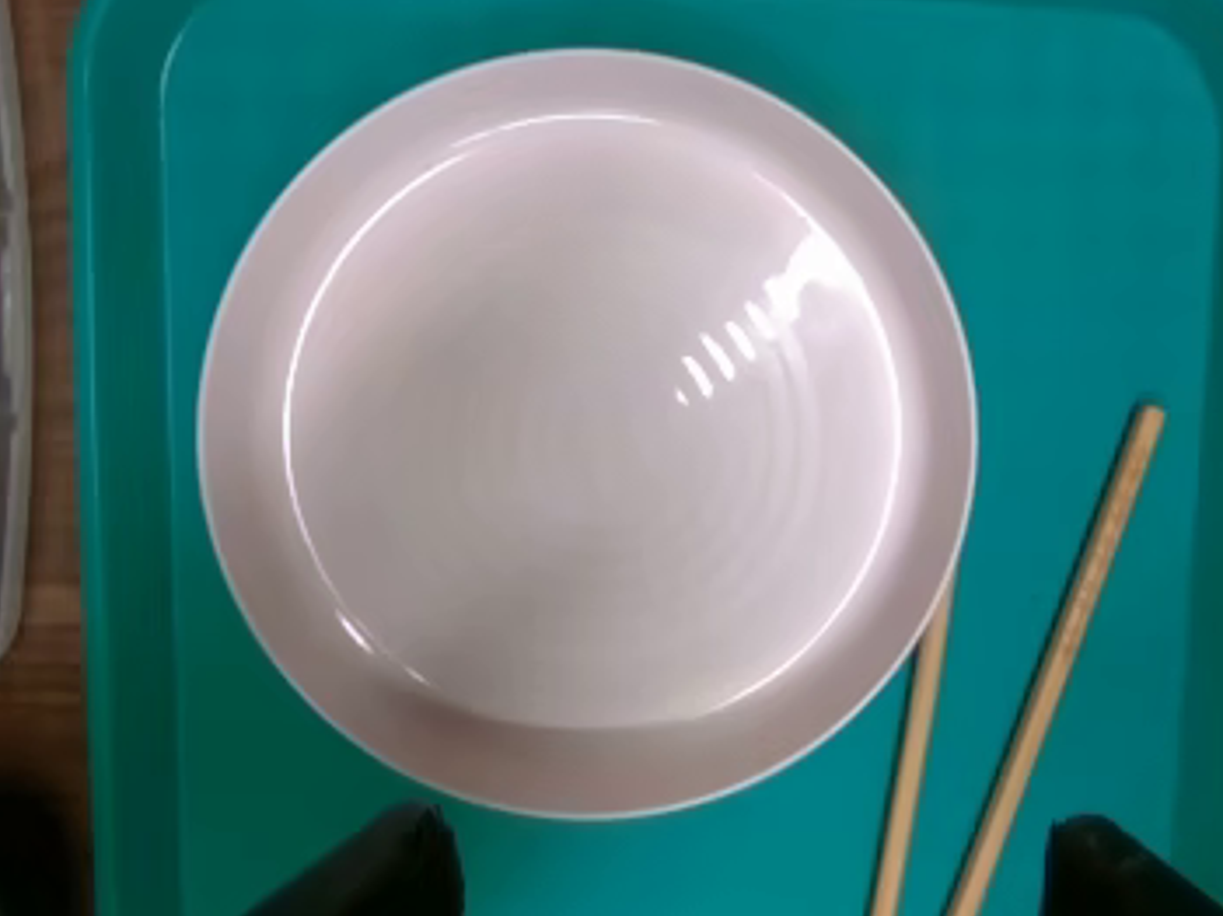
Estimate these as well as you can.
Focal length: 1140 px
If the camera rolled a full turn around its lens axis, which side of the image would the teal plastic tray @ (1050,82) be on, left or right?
right

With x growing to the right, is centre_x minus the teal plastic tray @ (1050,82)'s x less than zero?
yes

